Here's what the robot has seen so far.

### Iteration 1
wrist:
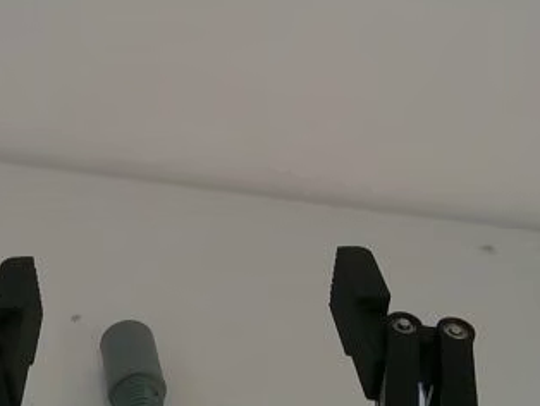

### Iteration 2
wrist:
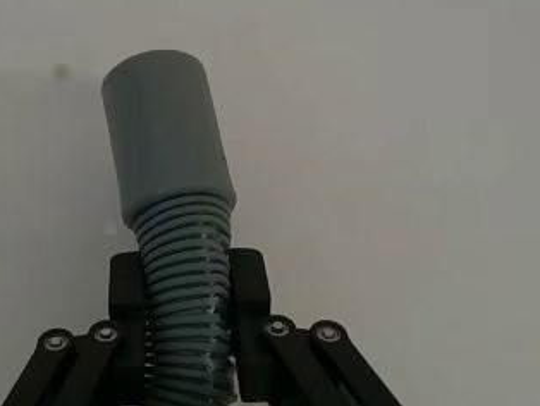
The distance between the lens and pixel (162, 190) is 6.4 in.
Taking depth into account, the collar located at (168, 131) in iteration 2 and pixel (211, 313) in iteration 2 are 1.8 in apart.
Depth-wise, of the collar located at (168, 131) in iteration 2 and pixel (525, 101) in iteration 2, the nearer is the collar located at (168, 131) in iteration 2.
